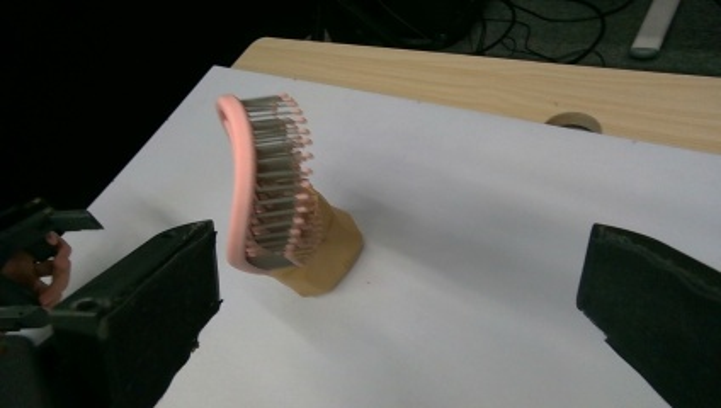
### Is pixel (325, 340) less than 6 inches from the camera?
No

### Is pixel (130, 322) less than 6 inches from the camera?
Yes

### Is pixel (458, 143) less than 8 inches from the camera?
No

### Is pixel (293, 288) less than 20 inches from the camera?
Yes

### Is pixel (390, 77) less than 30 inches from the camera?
Yes

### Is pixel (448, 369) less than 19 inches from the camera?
Yes

